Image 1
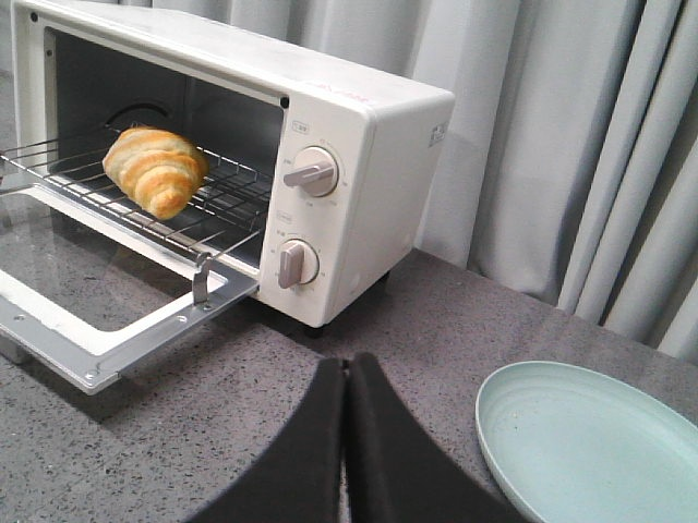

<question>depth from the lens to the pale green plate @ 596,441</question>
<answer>41.8 centimetres</answer>
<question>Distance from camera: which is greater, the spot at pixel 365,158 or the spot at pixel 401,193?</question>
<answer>The spot at pixel 401,193</answer>
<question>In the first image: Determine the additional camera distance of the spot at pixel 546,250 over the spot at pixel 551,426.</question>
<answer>22.1 centimetres</answer>
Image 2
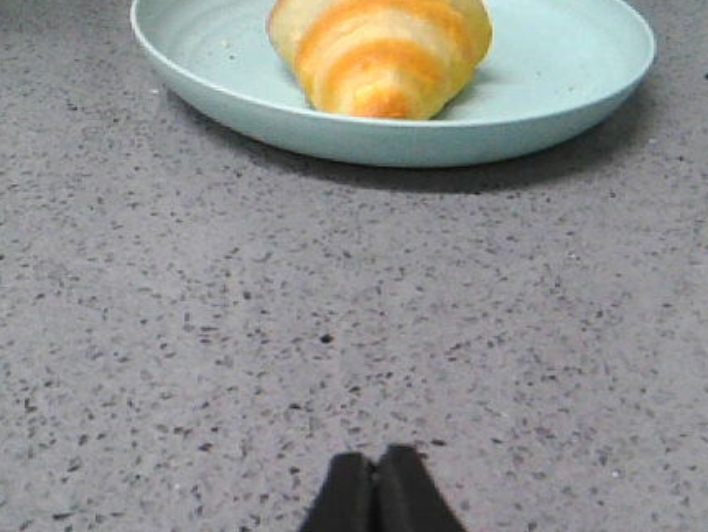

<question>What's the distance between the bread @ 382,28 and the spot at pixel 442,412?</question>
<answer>14.8 centimetres</answer>
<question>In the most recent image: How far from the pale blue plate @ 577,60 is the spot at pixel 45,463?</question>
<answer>27.1 centimetres</answer>
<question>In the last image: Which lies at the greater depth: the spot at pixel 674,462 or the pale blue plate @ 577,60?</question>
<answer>The pale blue plate @ 577,60</answer>
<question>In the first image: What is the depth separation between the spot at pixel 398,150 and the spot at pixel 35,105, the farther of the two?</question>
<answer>8.0 centimetres</answer>
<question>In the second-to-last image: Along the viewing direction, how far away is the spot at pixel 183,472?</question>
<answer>31.9 centimetres</answer>
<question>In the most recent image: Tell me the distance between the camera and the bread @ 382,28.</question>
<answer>27.8 centimetres</answer>
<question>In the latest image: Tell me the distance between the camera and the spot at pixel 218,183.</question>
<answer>26.5 centimetres</answer>
